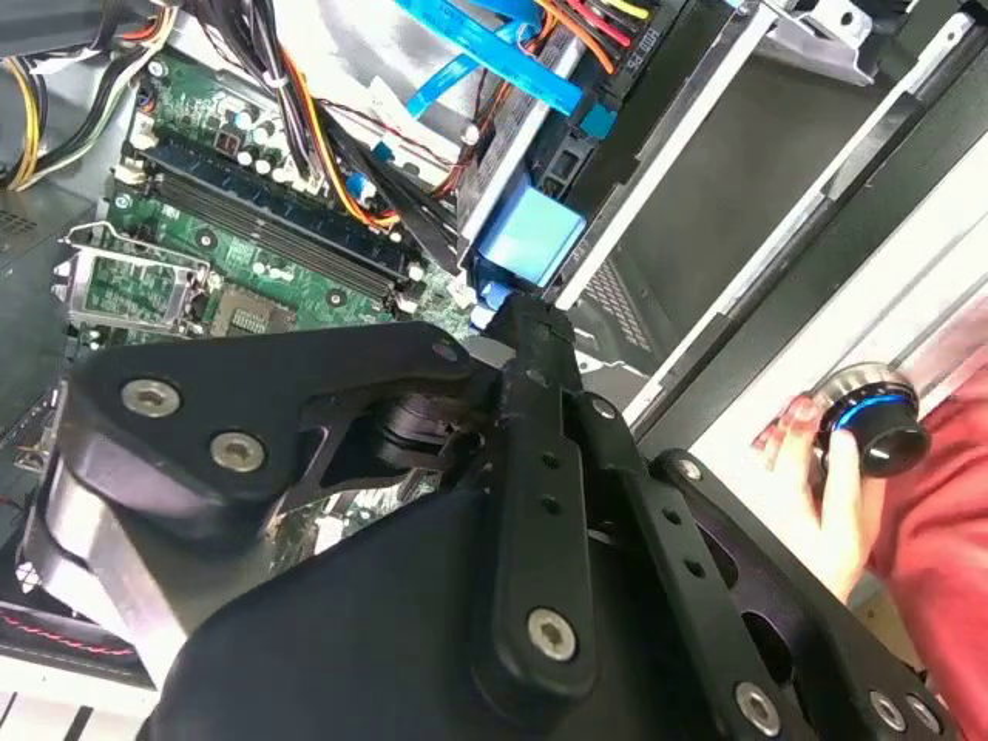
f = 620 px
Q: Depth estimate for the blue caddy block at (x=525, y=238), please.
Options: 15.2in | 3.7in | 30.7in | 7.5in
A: 7.5in
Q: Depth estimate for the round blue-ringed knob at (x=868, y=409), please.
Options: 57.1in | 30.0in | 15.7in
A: 15.7in
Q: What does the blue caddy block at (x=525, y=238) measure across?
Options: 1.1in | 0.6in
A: 1.1in
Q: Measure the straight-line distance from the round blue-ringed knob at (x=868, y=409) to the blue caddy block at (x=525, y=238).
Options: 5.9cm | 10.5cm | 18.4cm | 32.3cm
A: 32.3cm
